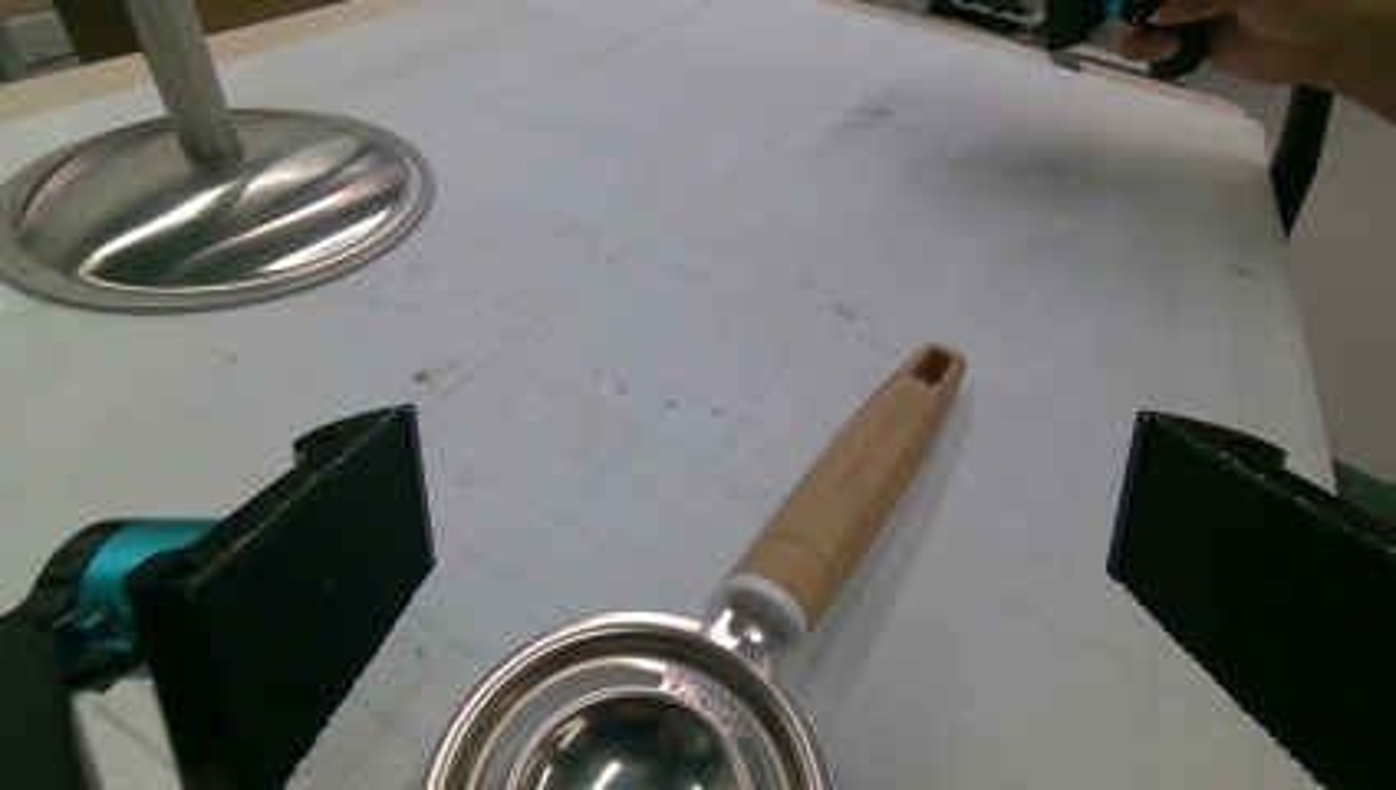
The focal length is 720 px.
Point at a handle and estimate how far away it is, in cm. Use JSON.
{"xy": [808, 551], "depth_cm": 16.0}
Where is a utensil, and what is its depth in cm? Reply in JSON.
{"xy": [643, 699], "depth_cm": 14.5}
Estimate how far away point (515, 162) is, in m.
0.317
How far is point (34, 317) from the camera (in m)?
0.214
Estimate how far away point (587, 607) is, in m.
0.166
